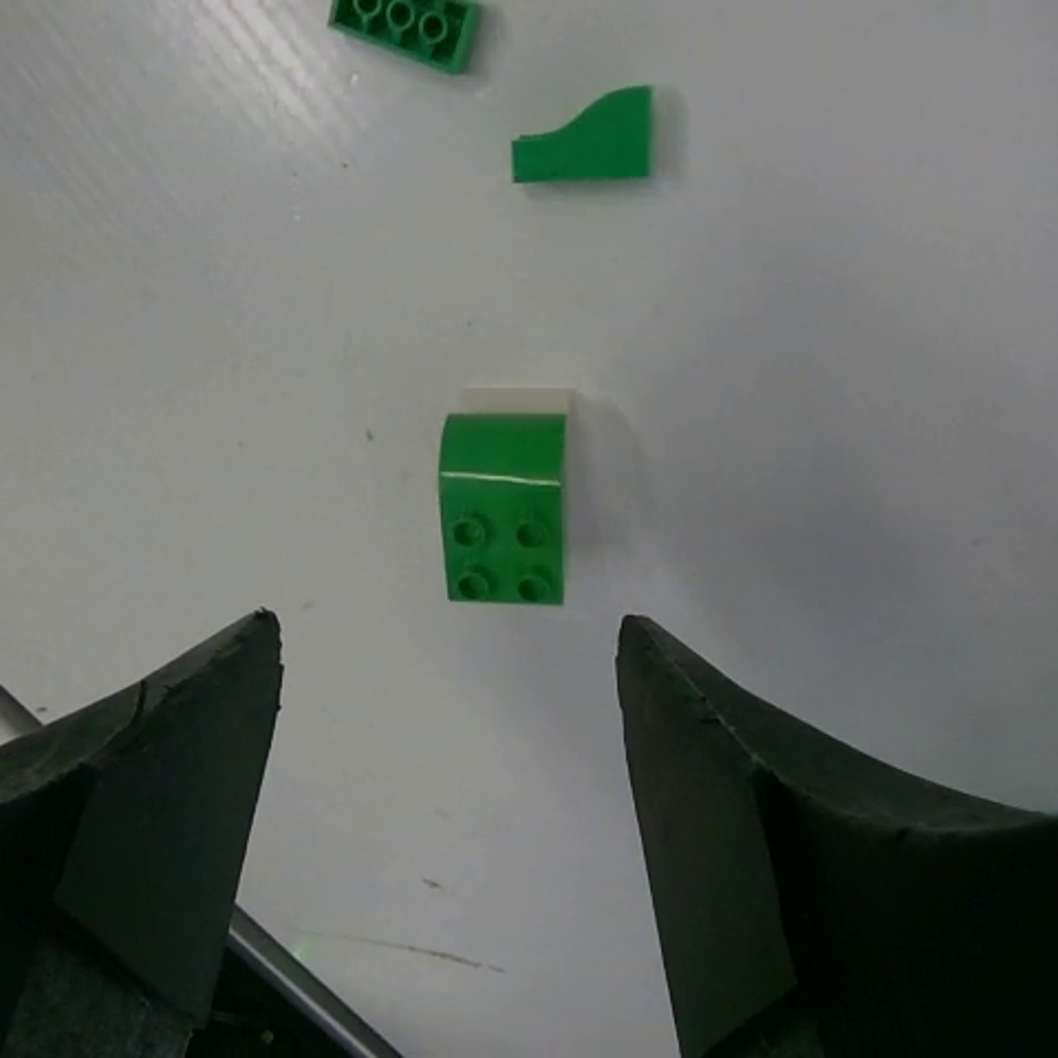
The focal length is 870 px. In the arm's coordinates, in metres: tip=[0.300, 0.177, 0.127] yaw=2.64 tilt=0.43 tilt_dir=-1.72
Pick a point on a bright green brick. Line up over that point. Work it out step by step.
Bright green brick: at (503, 521)
Spot straight below the gripper: (508, 455)
Gap right in the picture ≈ 0.000 m
Gap up in the picture ≈ -0.016 m
Picture right, in the arm's axes = (cos(yaw), sin(yaw)) = (cos(2.64), sin(2.64)) = (-0.877, 0.481)
Picture up, in the arm's axes = (-sin(yaw), cos(yaw)) = (-0.481, -0.877)
Move = gap right × picture right + gap up × picture up = 0.000 × (-0.877, 0.481) + (-0.016) × (-0.481, -0.877) = (0.008, 0.014) m
New position = tip + move = (0.300, 0.177) + (0.008, 0.014) = (0.308, 0.191) m
Distance to move = √(0.008² + 0.014²) = 0.016 m
Already lined up (within 0.02 m)? 0.016 < 0.02, so yes
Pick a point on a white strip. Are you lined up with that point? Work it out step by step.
White strip: at (514, 402)
Spot straight below the gripper: (508, 455)
Gap right in the picture ≈ -0.003 m
Gap up in the picture ≈ 0.003 m
Picture right, in the arm's axes = (cos(yaw), sin(yaw)) = (cos(2.64), sin(2.64)) = (-0.877, 0.481)
Picture up, in the arm's axes = (-sin(yaw), cos(yaw)) = (-0.481, -0.877)
Move = gap right × picture right + gap up × picture up = -0.003 × (-0.877, 0.481) + 0.003 × (-0.481, -0.877) = (0.001, -0.004) m
New position = tip + move = (0.300, 0.177) + (0.001, -0.004) = (0.301, 0.173) m
Distance to move = √(0.001² + (-0.004)²) = 0.004 m
Lined up (within 0.02 m)? 0.004 < 0.02, so yes
